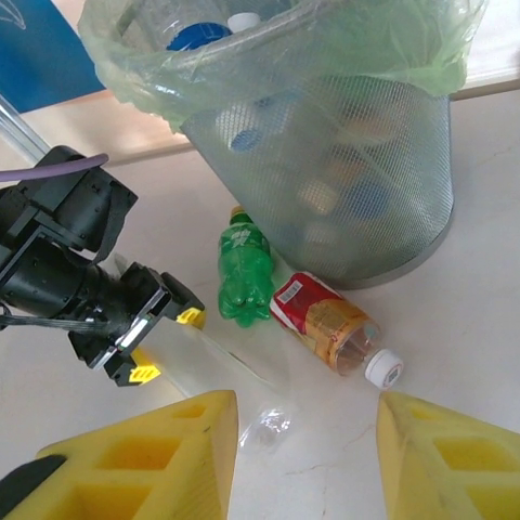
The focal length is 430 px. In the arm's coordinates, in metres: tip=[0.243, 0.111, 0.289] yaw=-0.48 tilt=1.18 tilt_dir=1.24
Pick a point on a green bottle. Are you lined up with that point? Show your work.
Green bottle: at (244, 271)
Spot straight below the gripper: below the picture
Gap right in the picture ≈ -0.148 m
Gap up in the picture ≈ 0.242 m
Picture right, in the arm's axes = (cos(yaw), sin(yaw)) = (cos(-0.48), sin(-0.48)) = (0.887, -0.462)
Picture up, in the arm's axes = (-sin(yaw), cos(yaw)) = (0.462, 0.887)
Move = gap right × picture right + gap up × picture up = -0.148 × (0.887, -0.462) + 0.242 × (0.462, 0.887) = (-0.019, 0.283) m
Target = tip + move = (0.243, 0.111) + (-0.019, 0.283) = (0.224, 0.394) m
Distance to move = √((-0.019)² + 0.283²) = 0.284 m
Lined up (within 0.02 m)? 0.284 ≥ 0.02, so no
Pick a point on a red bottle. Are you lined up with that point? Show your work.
Red bottle: at (320, 320)
Spot straight below the gripper: below the picture
Gap right in the picture ≈ -0.064 m
Gap up in the picture ≈ 0.163 m
Picture right, in the arm's axes = (cos(yaw), sin(yaw)) = (cos(-0.48), sin(-0.48)) = (0.887, -0.462)
Picture up, in the arm's axes = (-sin(yaw), cos(yaw)) = (0.462, 0.887)
Move = gap right × picture right + gap up × picture up = -0.064 × (0.887, -0.462) + 0.163 × (0.462, 0.887) = (0.019, 0.174) m
Target = tip + move = (0.243, 0.111) + (0.019, 0.174) = (0.262, 0.285) m
Distance to move = √(0.019² + 0.174²) = 0.175 m
Lined up (within 0.02 m)? 0.175 ≥ 0.02, so no
